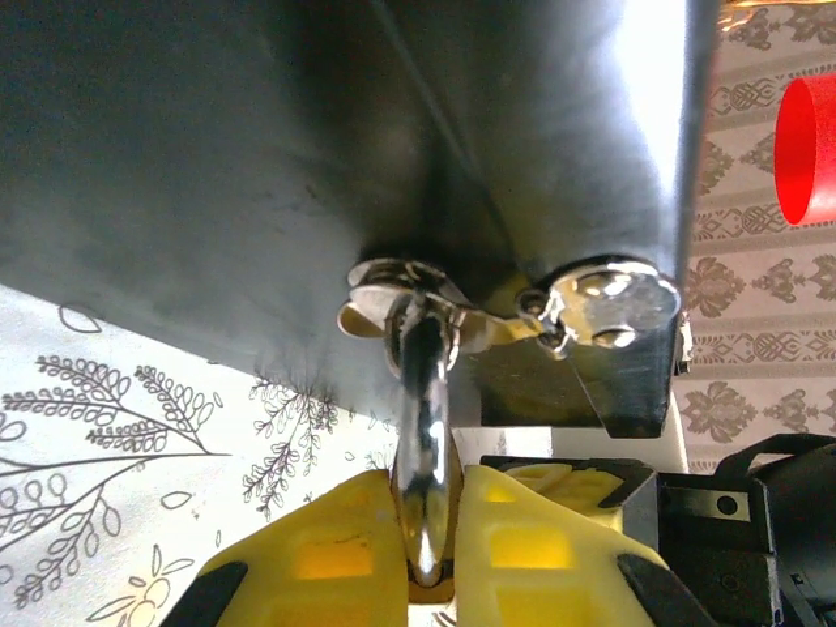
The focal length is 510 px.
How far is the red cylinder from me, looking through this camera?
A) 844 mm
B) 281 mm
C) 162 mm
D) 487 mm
B

